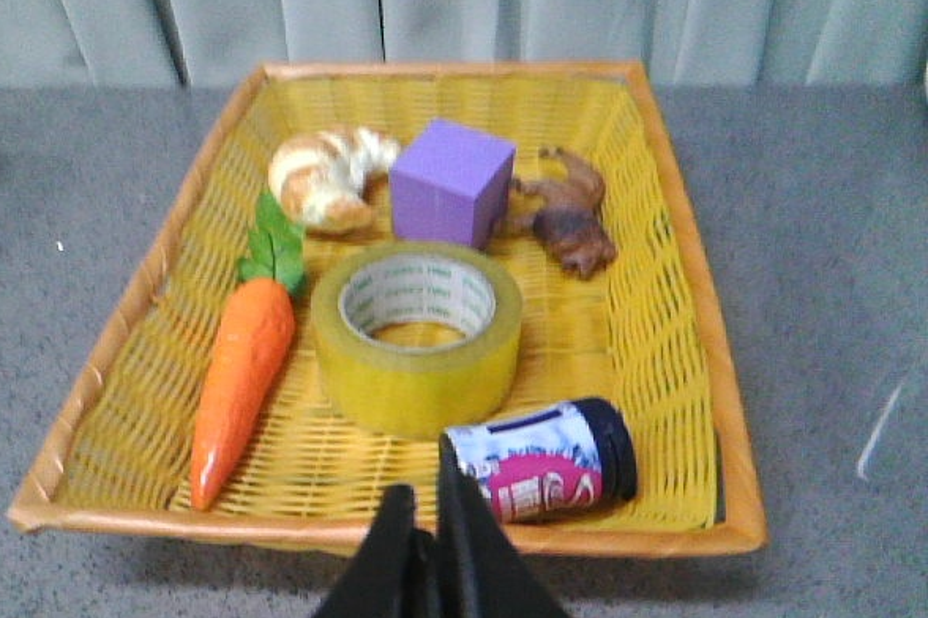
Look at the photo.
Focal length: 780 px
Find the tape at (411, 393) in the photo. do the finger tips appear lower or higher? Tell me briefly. In the photo, the finger tips appear lower than the tape at (411, 393).
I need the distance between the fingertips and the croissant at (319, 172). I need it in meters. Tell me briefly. That's about 0.406 m.
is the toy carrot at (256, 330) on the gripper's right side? No.
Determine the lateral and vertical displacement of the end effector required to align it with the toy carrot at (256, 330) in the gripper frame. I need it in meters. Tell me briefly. It's 0.091 m left and 0.075 m down.
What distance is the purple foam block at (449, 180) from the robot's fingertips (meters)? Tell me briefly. 0.367 m in a straight line.
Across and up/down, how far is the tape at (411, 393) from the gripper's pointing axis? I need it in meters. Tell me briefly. Move the gripper 0.008 m left and 0.089 m down.
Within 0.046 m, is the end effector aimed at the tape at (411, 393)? No.
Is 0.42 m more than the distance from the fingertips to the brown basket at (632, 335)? Yes.
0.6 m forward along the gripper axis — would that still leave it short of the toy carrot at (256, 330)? No.
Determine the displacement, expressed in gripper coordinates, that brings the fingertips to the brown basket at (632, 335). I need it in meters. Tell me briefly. It's 0.110 m right, 0.080 m down and 0.296 m forward.
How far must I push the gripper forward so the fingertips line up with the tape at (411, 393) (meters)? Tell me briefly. Roughly 0.240 m ahead of the tips.
